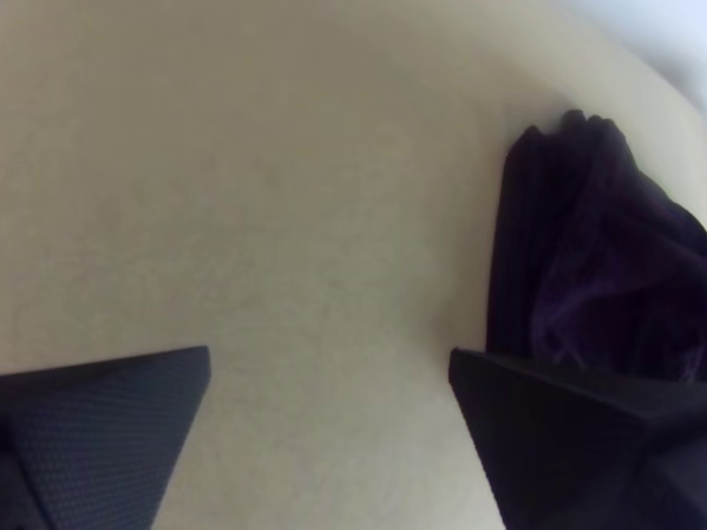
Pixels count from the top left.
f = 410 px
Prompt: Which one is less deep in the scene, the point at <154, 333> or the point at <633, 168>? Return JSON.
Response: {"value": "point at <154, 333>"}

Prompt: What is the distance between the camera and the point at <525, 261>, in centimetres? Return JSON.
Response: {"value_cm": 24.0}

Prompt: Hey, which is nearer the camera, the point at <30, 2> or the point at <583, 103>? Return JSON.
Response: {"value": "point at <30, 2>"}

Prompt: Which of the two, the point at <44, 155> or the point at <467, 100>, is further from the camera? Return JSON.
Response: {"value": "point at <467, 100>"}

